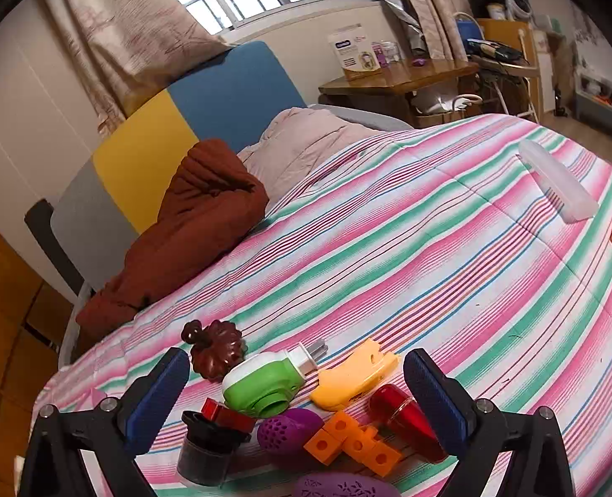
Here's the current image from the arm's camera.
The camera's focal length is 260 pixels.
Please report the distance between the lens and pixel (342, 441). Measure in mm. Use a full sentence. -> The camera sees pixel (342, 441) at a depth of 134 mm.
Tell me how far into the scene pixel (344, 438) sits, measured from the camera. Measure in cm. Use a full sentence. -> Pixel (344, 438) is at a depth of 13.6 cm.
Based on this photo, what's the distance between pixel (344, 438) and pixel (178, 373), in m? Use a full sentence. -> Pixel (344, 438) and pixel (178, 373) sit about 0.121 m from each other.
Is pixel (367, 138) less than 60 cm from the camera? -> yes
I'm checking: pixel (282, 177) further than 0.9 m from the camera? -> no
